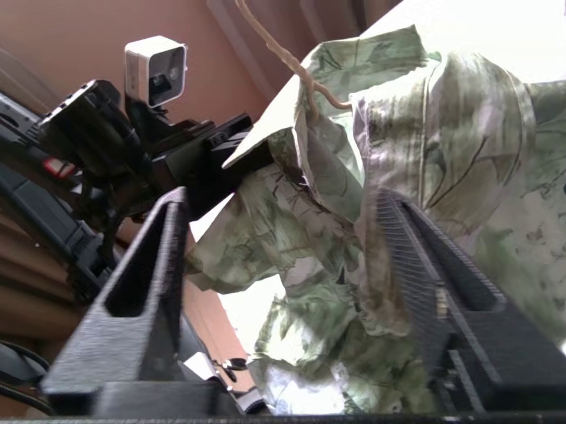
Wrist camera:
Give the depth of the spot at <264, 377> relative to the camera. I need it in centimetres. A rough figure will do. 62
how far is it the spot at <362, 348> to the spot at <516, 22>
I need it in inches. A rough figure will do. 27
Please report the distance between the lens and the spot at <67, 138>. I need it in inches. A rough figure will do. 12
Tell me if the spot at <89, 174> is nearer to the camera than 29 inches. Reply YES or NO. YES
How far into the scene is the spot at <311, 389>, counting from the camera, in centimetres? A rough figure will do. 58
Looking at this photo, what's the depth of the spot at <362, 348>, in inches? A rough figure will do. 22
